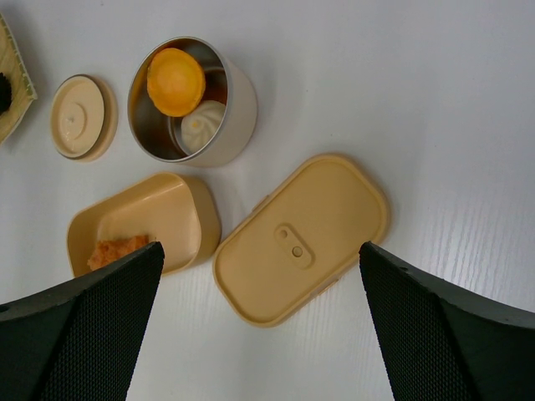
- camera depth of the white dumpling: 310 mm.
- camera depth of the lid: 307 mm.
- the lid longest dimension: 185 mm.
